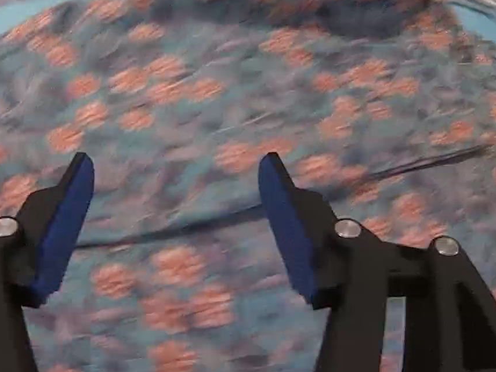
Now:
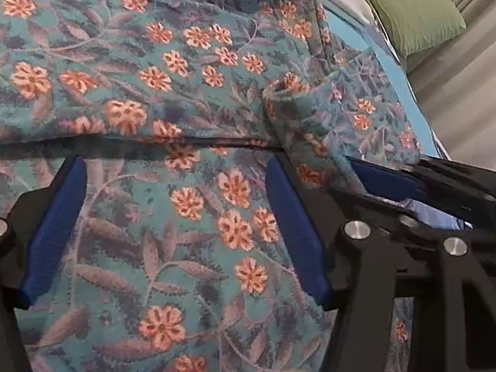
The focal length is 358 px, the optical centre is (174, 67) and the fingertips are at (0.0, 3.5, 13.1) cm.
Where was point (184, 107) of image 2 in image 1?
[363, 147]
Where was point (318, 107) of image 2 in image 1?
[472, 110]
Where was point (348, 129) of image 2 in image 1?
out of view
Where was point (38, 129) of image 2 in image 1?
[255, 196]
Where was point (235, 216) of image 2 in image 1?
[414, 232]
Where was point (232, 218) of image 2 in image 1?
[412, 234]
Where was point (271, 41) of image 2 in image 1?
[418, 60]
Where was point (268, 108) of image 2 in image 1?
[430, 126]
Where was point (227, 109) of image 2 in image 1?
[396, 138]
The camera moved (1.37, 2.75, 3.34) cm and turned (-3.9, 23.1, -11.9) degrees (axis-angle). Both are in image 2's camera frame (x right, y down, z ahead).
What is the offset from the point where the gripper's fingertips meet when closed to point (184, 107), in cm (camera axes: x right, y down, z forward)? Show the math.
In image 1: (363, 147)
Lens distortion: too large to triangulate
Depth by eye ≈ 18.6 cm
Right of the camera = (x - centre x) · depth / focal length = (184 - 174) · 18.6 / 358 = 0.5 cm
Down from the camera = (y - centre y) · depth / focal length = (107 - 67) · 18.6 / 358 = 2.1 cm
From the fingertips = (right, down, depth) - fingertips = (0.5, 2.1, 18.6) - (0.0, 3.5, 13.1) = (0.5, -1.4, 5.5) cm
Between the fingers? no
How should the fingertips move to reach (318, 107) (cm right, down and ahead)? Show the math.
In image 1: (472, 110)
Lens distortion: too large to triangulate
Depth by eye ≈ 20.3 cm
Right of the camera ≈ 8.7 cm
Down from the camera ≈ 2.4 cm
From the fingertips = (right, down, depth) - fingertips = (8.7, 2.4, 20.3) - (0.0, 3.5, 13.1) = (8.7, -1.1, 7.2) cm
Between the fingers? no
